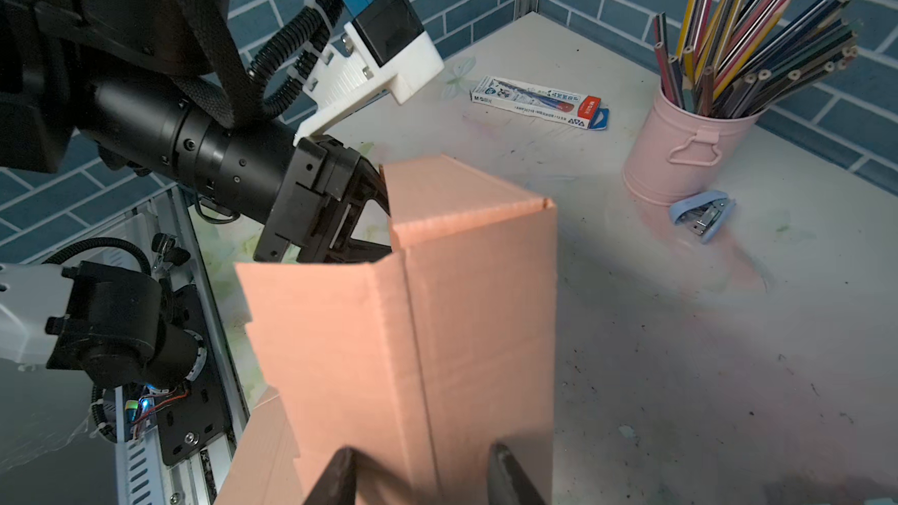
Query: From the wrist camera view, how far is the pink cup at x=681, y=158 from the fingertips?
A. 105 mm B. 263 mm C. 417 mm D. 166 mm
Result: C.
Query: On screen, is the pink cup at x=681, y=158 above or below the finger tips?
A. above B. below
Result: A.
